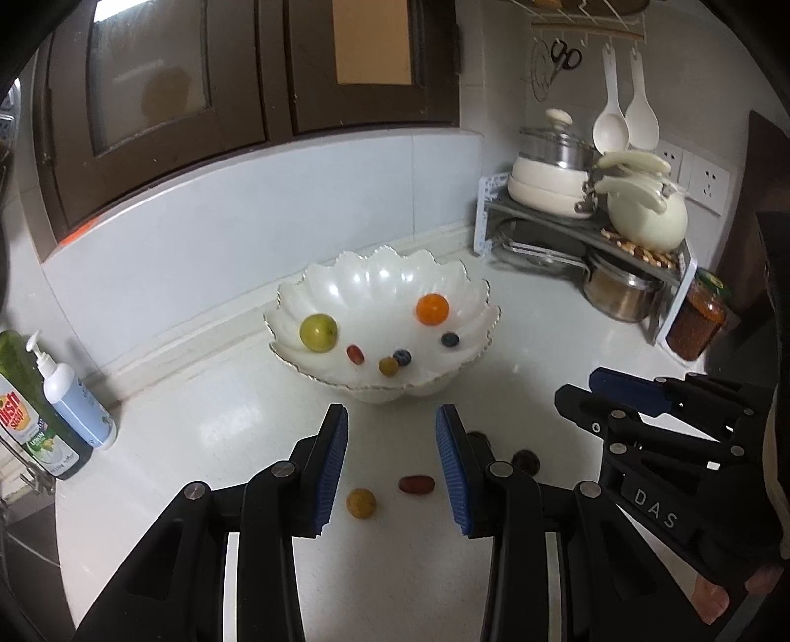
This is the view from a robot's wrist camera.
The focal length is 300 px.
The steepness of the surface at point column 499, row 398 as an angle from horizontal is 0 deg.
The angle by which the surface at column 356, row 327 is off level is 3 deg.
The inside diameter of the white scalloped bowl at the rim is 265 mm.
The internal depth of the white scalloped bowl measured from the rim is 60 mm.
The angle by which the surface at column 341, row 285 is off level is 52 deg.
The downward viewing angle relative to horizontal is 38 deg.
